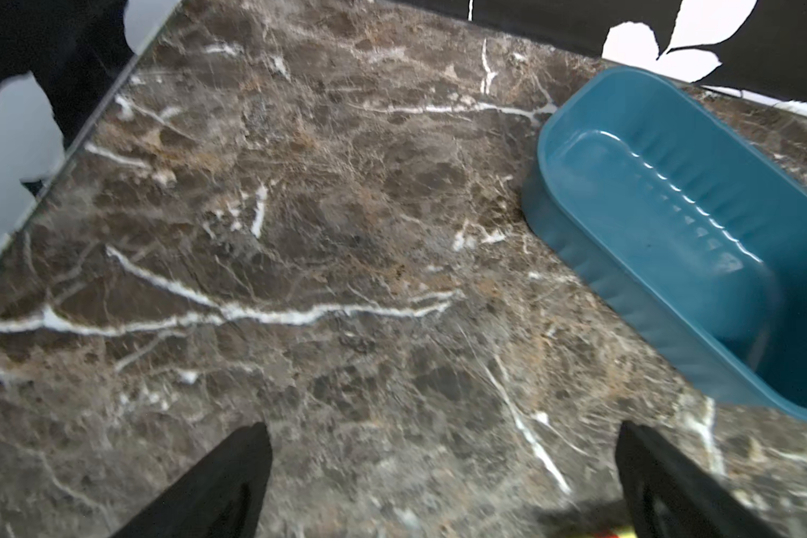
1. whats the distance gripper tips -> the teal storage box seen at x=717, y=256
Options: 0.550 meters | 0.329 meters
0.329 meters
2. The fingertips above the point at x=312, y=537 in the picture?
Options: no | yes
yes
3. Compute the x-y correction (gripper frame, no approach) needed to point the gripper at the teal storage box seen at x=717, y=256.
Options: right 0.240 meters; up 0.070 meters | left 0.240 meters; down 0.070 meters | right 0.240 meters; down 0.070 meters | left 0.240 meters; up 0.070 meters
right 0.240 meters; down 0.070 meters
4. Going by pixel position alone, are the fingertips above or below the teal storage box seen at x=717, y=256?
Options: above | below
below
